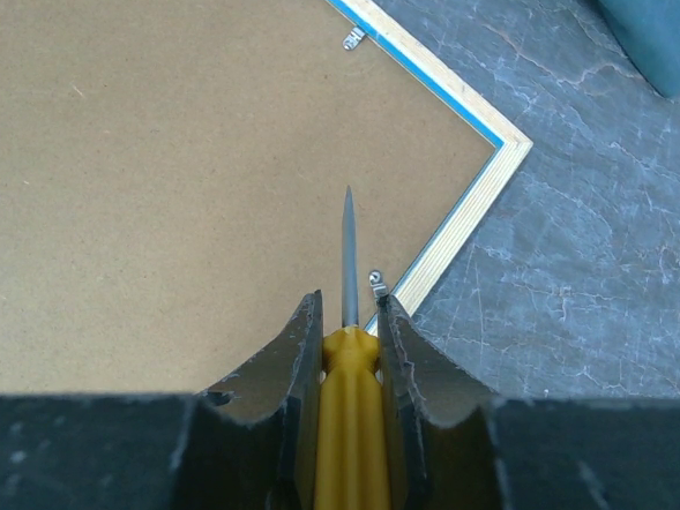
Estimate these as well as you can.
Q: Depth difference? the spot at (583, 230) vs. the spot at (95, 440).
A: 29.5 centimetres
Q: how far the spot at (53, 203) from the spot at (161, 167)
A: 5.5 centimetres
Q: Tell me the depth offset from the spot at (53, 203) to the spot at (657, 216).
A: 8.7 centimetres
Q: Need depth of the spot at (666, 27) from the camera.
A: 33.8 centimetres
Q: From the spot at (95, 440), how far is the spot at (237, 46)?
A: 28.8 centimetres
Q: Tell me how far into the scene the spot at (237, 46) sits, measured from the camera.
A: 28.5 centimetres
